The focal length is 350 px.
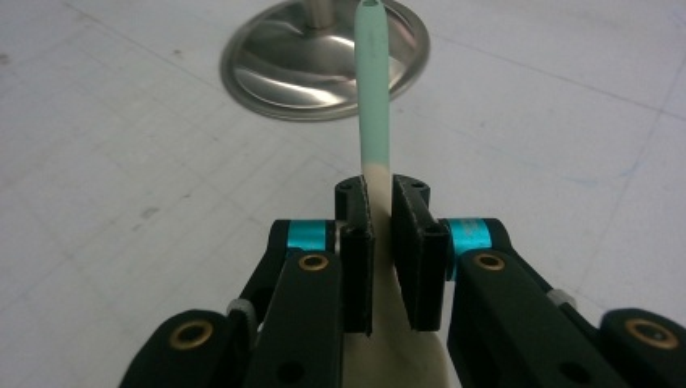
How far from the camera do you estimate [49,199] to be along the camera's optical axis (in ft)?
0.635

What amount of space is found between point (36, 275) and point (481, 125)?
0.782 feet

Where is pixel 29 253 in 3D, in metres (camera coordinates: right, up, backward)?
(-0.157, -0.029, -0.175)

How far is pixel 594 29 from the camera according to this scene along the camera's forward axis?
0.230 metres

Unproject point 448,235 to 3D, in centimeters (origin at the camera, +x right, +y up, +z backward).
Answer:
(2.3, -0.9, -7.7)

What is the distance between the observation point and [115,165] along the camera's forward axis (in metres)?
0.203

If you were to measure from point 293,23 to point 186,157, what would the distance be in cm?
12.5

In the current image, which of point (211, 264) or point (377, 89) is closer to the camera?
point (377, 89)

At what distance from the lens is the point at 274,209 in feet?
0.577

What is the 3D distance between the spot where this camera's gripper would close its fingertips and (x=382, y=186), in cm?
1.2

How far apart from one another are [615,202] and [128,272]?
228 mm

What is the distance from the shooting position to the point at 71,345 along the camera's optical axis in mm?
147

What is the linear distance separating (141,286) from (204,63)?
16.5 centimetres

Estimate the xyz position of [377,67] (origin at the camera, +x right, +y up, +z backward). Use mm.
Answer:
(12, 41, -114)

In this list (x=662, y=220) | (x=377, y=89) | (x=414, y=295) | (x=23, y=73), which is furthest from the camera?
(x=23, y=73)

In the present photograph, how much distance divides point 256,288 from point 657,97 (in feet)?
0.779

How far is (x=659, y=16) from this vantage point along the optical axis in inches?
9.09

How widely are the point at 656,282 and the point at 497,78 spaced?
0.133 metres

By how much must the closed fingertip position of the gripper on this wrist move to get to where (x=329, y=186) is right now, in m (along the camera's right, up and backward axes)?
(-0.016, 0.012, -0.068)

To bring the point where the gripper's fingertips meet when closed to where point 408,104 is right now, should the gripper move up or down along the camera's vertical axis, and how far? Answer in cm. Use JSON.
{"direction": "up", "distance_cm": 6.2}

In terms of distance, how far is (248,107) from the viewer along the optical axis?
21.9cm

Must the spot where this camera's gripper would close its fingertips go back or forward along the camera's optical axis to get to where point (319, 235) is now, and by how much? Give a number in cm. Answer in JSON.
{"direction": "back", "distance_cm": 2.8}

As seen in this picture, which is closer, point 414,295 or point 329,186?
point 414,295

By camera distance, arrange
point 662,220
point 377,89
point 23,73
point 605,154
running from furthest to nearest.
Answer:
point 23,73
point 605,154
point 662,220
point 377,89

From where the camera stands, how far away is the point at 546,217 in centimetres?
15.9

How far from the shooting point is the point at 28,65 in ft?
0.898

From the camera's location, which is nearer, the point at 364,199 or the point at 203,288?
the point at 364,199
